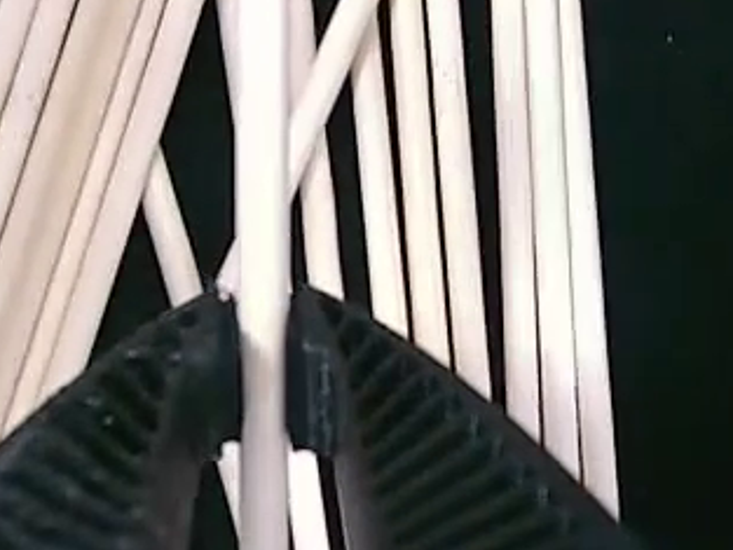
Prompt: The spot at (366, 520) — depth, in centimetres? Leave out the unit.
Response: 10.6

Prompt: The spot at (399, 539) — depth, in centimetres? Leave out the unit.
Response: 10.0

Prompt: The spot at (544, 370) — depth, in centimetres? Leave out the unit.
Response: 18.2

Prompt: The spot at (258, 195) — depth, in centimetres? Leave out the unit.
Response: 13.4

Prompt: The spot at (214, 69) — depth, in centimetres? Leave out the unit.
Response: 17.6

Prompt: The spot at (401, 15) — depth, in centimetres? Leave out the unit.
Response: 17.8

